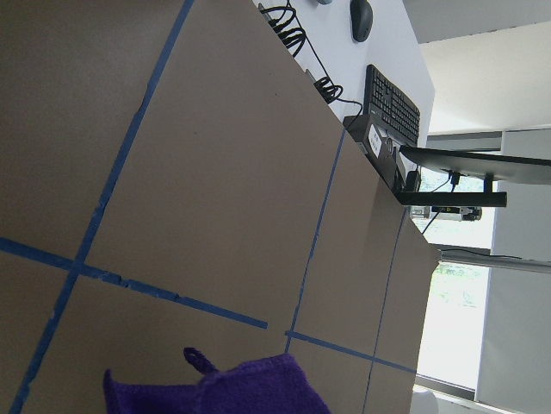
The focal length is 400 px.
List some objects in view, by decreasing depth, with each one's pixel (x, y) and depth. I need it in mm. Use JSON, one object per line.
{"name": "black keyboard", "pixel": [388, 107], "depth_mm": 1190}
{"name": "black computer mouse", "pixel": [364, 21], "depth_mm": 1001}
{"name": "computer monitor", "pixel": [481, 166], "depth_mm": 914}

